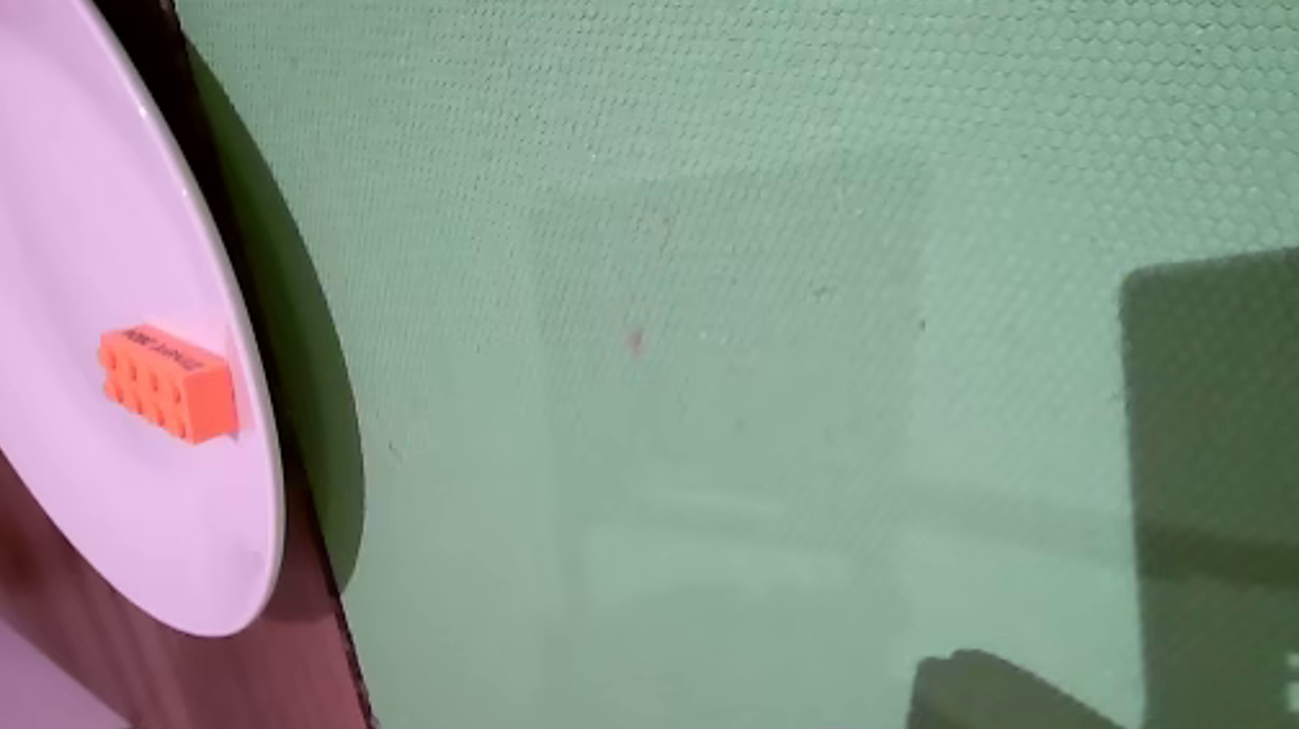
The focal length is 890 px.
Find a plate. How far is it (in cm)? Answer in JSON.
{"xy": [65, 155], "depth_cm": 22.8}
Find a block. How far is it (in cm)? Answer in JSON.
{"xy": [168, 379], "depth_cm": 21.1}
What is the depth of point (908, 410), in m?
0.12
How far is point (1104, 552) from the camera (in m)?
0.11
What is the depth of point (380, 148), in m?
0.16
